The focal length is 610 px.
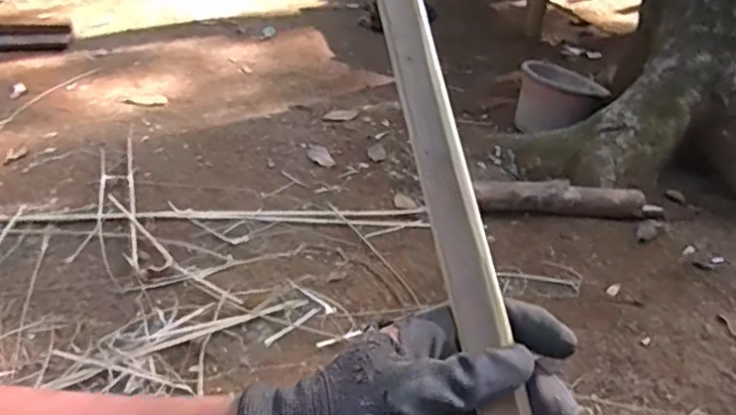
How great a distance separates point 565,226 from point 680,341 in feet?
1.306

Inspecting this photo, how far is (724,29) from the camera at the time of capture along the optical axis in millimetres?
1487

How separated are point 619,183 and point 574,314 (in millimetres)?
557

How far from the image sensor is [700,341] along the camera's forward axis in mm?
1069

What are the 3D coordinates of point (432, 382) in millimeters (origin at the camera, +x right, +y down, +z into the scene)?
(30, 80, 276)

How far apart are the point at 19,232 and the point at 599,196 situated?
1315mm

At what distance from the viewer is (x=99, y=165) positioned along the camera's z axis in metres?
1.541

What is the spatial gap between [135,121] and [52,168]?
0.317 m

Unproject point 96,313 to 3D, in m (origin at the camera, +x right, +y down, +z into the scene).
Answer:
(-0.493, 0.192, 1.102)

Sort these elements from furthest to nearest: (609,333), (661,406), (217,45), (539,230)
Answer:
(217,45), (539,230), (609,333), (661,406)

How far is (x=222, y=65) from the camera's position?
7.134 ft

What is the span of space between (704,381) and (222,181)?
1.115 metres

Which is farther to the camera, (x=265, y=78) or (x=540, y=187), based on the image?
(x=265, y=78)

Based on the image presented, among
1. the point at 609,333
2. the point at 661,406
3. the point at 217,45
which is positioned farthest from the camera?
the point at 217,45

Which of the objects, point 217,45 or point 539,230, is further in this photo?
point 217,45

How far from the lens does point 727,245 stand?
1348 millimetres

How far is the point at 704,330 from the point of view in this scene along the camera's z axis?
1.097 meters

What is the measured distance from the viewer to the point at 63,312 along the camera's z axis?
109.9 cm

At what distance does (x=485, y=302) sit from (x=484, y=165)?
1386 millimetres

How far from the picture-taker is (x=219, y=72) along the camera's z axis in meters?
2.121

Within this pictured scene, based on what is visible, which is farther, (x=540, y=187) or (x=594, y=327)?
(x=540, y=187)

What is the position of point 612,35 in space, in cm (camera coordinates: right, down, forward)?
(105.1, -73.9, 260.6)

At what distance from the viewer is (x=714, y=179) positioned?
156.0cm
